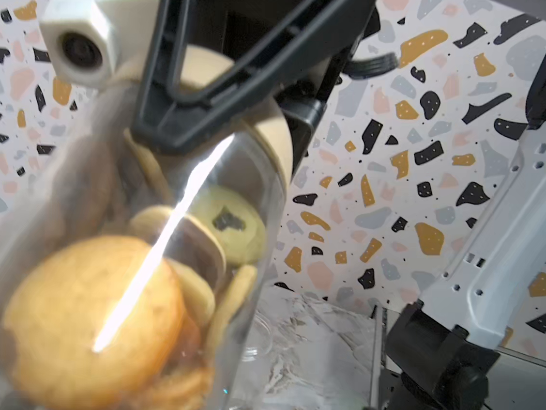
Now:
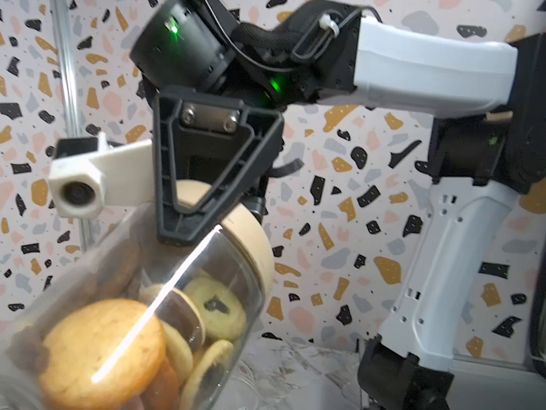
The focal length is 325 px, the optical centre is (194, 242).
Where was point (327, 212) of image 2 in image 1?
[376, 164]
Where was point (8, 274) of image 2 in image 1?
[21, 172]
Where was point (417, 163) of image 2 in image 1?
[498, 122]
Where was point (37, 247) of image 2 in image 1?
[54, 150]
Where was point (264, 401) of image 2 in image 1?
[273, 346]
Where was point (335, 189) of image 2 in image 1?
[391, 139]
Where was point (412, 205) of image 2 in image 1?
[477, 170]
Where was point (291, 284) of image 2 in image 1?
[316, 237]
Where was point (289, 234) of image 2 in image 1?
[326, 182]
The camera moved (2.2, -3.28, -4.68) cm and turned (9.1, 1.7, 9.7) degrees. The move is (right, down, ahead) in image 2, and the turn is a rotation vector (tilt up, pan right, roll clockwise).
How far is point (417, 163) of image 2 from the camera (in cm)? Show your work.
In image 1: (498, 122)
Lens distortion: small, but non-square pixels can throw off triangulation
Depth by eye ≈ 60.7 cm
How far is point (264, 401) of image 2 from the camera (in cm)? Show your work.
In image 1: (273, 346)
Lens distortion: small, but non-square pixels can throw off triangulation
Depth by eye ≈ 53.6 cm
